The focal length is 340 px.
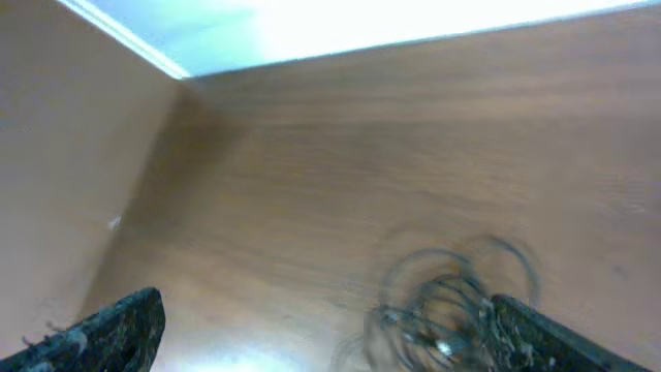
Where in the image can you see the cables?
[453, 300]

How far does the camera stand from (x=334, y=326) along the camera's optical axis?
42.9cm

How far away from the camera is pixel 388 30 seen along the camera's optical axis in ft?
1.758

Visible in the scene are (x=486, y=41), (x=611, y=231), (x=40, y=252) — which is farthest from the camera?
(x=40, y=252)

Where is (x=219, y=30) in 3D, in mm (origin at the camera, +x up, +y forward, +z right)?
(309, 664, -215)

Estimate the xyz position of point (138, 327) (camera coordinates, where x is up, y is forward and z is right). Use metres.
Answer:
(-0.035, 0.082, -0.047)

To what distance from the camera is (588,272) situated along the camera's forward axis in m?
0.314

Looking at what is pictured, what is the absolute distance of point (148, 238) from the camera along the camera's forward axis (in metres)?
0.728

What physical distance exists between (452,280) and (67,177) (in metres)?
0.799

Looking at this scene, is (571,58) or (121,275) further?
(121,275)

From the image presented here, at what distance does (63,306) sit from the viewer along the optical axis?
749mm

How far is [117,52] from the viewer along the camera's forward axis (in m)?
0.772

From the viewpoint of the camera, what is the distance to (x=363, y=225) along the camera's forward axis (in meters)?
0.459

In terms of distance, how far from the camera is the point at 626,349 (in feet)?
0.928

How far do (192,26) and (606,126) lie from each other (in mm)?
707

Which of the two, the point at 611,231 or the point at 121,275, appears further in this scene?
the point at 121,275

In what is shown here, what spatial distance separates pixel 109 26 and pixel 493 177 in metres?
0.841

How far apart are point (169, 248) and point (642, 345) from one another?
70.0 centimetres
